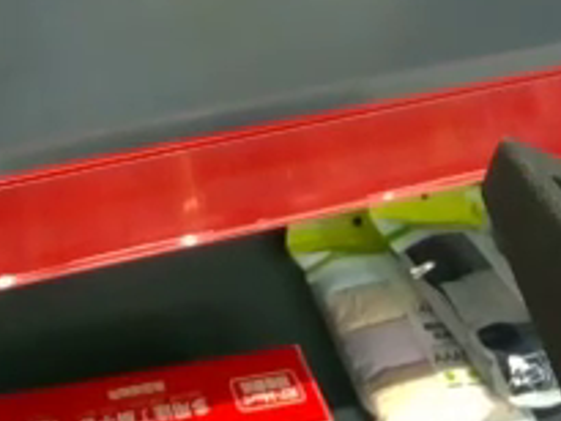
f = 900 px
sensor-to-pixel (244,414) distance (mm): 583
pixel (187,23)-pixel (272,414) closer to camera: pixel (187,23)
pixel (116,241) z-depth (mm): 318
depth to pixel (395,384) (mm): 735
